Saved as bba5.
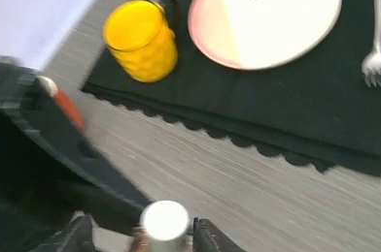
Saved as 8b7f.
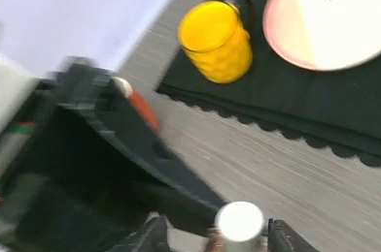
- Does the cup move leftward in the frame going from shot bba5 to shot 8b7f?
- No.
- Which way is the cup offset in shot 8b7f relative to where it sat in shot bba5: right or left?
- Right.
